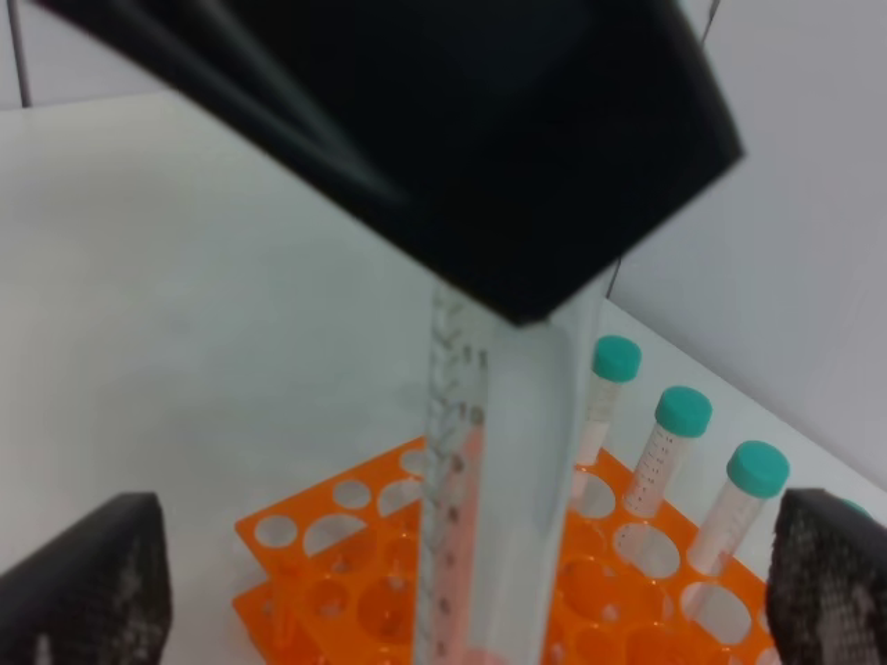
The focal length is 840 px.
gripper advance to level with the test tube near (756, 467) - 188 mm
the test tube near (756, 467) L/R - right
